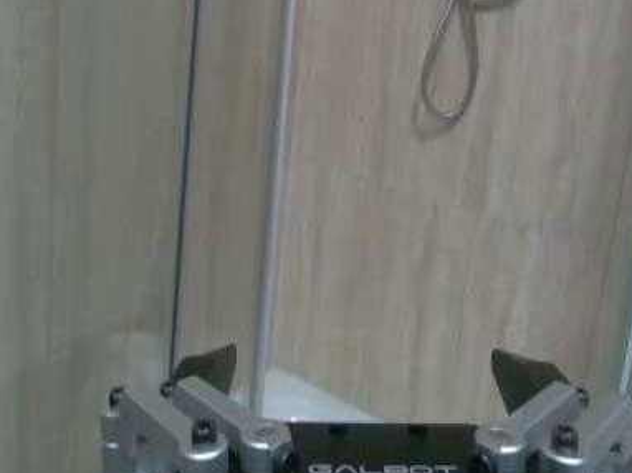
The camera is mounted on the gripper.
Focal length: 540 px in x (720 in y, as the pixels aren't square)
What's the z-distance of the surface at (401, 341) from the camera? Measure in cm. About 126.0 cm
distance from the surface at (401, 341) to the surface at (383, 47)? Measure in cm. About 51.3 cm
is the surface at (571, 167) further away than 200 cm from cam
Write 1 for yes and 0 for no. 0
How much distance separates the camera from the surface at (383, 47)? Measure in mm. About 1216 mm
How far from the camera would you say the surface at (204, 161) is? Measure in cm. About 111.0 cm
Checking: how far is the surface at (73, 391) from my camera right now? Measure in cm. About 90.3 cm
